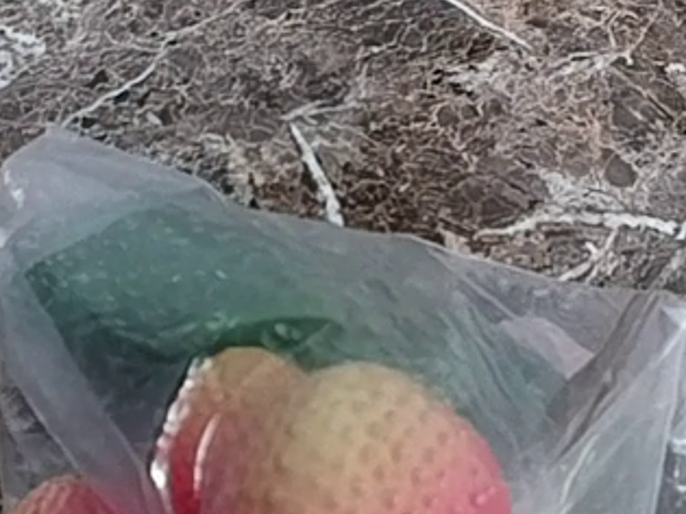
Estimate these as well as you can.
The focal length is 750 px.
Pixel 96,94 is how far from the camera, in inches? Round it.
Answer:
It's roughly 8 inches from the lens.
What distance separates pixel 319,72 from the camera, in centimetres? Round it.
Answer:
About 23 centimetres from the camera.
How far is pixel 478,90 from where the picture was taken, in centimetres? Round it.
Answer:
Depth: 25 centimetres.
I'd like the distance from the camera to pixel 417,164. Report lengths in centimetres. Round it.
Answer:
23 centimetres.
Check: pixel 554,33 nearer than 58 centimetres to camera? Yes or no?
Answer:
Yes.
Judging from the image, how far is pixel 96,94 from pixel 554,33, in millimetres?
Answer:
Approximately 176 millimetres.
